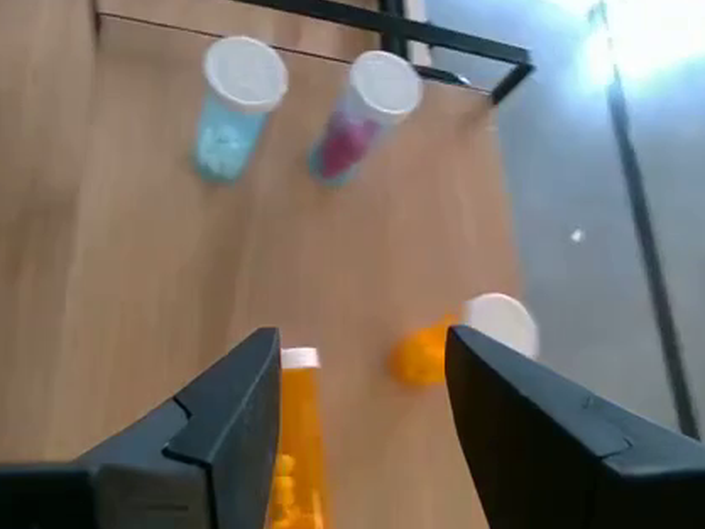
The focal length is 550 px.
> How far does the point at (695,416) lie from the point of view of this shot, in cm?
Somewhere near 162.3 centimetres.
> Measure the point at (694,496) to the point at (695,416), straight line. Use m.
They're about 1.886 metres apart.
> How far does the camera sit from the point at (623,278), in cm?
168.7 centimetres from the camera.
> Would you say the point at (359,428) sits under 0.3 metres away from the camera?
yes
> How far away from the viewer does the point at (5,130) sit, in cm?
Looks like 33.3 centimetres.
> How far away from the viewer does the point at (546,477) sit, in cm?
About 7.1 centimetres from the camera.
